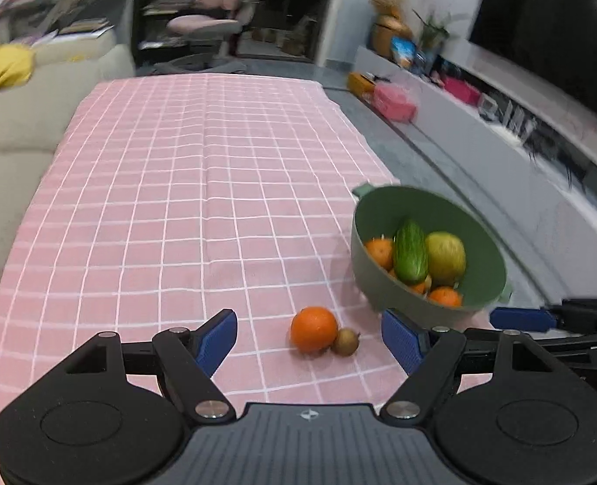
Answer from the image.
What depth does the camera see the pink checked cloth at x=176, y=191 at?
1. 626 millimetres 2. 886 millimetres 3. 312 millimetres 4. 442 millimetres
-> 4
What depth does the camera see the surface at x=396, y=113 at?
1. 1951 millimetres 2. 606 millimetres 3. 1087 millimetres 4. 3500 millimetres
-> 1
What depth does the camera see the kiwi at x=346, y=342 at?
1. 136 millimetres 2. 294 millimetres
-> 2
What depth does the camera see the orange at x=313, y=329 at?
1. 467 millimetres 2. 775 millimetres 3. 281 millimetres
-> 3
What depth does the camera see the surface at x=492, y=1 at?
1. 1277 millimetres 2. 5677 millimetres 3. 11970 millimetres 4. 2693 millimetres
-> 1
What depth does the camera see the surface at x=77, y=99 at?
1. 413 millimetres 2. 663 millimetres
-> 2
